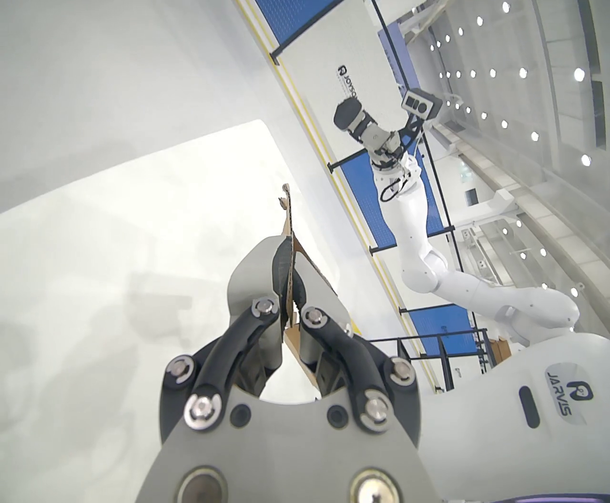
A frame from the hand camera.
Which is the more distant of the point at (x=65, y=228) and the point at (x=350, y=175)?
The point at (x=350, y=175)
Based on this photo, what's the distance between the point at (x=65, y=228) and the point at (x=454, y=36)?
25.3 feet
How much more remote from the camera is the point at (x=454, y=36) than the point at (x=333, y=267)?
12.6 feet
